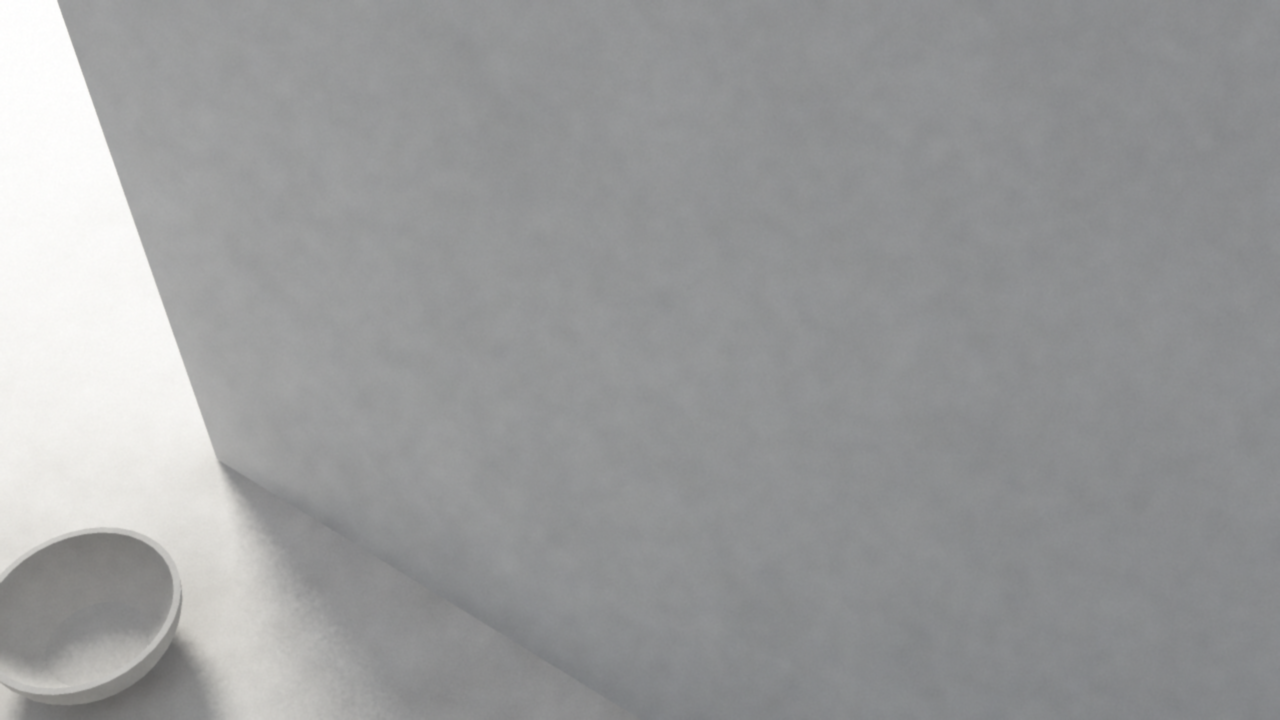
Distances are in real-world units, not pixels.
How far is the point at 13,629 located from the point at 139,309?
215mm

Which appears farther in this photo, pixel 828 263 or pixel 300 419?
pixel 300 419

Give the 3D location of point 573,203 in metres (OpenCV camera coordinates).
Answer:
(-0.019, -0.046, 0.444)

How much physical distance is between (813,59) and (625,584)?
0.27m

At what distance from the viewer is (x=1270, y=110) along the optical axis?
11.57 inches

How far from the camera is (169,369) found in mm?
784

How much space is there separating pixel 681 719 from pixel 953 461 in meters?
0.24

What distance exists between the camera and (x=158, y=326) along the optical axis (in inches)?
31.76

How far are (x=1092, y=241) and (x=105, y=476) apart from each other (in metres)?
0.54

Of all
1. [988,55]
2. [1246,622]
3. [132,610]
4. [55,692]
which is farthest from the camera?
[132,610]

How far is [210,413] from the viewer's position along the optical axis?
71.0 centimetres

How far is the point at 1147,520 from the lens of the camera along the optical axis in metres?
0.38

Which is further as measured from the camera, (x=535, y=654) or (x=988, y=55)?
(x=535, y=654)

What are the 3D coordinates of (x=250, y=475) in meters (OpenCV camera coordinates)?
(-0.187, 0.055, 0.728)

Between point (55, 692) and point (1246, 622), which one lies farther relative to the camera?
point (55, 692)

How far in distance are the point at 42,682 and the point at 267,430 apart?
14.2 centimetres

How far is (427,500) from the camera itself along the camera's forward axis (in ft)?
2.06

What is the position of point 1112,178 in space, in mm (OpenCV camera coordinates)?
(101, -39, 326)

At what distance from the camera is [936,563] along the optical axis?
0.45m

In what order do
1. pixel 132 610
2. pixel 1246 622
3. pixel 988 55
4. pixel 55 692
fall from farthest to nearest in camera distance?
pixel 132 610, pixel 55 692, pixel 1246 622, pixel 988 55

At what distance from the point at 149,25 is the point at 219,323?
0.15 m

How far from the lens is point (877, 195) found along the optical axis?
1.213ft

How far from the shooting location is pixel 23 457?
2.444 feet
